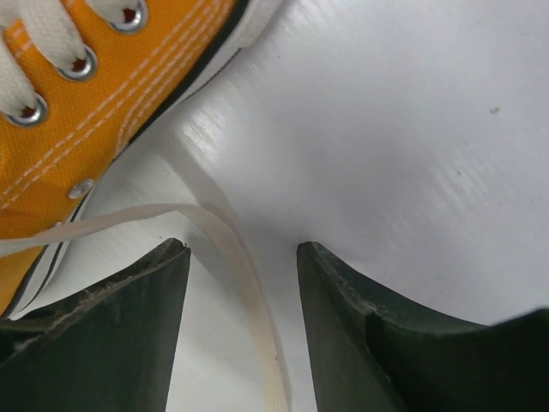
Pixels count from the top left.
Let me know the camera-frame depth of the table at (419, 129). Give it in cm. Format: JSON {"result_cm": 12.8}
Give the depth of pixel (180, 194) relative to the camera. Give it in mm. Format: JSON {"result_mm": 145}
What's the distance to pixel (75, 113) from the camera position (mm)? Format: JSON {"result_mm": 83}
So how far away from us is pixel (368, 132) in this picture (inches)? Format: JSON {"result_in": 5.1}
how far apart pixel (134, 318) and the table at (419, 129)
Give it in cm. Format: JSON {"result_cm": 10.6}
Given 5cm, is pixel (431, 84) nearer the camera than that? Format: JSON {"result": false}
